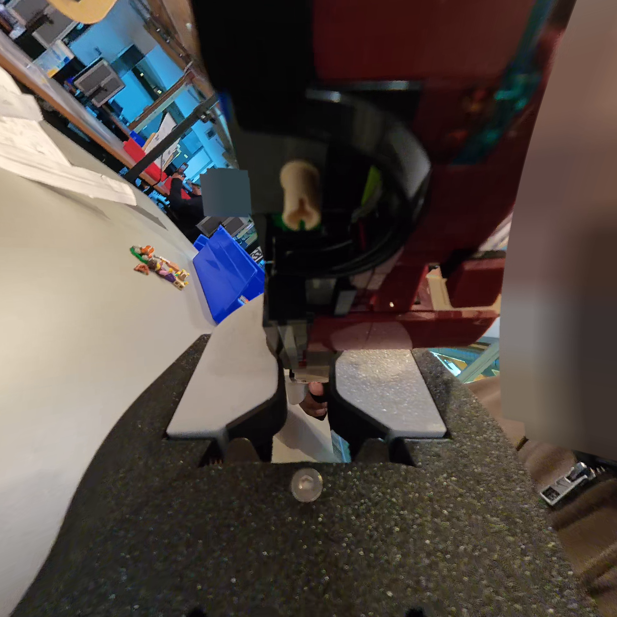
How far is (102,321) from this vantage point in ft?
0.633

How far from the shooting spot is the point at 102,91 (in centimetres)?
218.0

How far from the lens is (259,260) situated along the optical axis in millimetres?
2892

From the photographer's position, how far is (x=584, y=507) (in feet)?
0.634

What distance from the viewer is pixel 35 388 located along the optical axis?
120 mm

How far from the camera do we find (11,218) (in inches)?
7.67

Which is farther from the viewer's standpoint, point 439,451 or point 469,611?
point 439,451

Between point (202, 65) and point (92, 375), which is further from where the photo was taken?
point (92, 375)

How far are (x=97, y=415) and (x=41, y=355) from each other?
0.043 metres

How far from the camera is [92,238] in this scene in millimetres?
276

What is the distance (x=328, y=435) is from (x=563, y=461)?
30.6cm

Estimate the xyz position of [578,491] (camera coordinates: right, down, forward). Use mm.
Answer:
(210, 142, 201)

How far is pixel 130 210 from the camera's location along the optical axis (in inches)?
19.26

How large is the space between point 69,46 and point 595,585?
8438 mm

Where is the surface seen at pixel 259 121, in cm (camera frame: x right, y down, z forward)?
(-0.8, -3.0, 4.1)

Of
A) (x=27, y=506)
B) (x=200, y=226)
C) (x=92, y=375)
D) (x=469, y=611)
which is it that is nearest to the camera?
(x=469, y=611)

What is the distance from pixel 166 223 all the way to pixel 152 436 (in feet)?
2.471

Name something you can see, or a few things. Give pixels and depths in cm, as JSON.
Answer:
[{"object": "grey desk", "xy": [67, 334], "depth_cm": 15.7}, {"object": "large brick-built model", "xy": [417, 167], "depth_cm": 4.7}, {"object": "tan peg", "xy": [300, 197], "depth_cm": 5.0}, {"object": "blue bin", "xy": [227, 270], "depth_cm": 45.9}]
